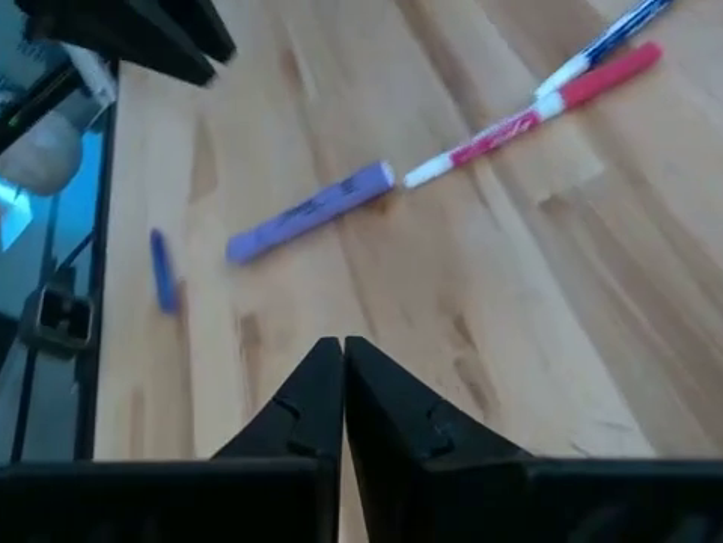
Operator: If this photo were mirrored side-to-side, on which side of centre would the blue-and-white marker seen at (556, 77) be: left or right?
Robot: Left
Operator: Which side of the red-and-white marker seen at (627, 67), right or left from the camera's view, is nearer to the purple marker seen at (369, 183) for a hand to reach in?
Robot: Left
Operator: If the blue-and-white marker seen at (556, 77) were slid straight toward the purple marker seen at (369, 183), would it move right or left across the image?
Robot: Left
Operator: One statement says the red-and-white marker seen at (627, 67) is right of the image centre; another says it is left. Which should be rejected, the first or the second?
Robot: The second
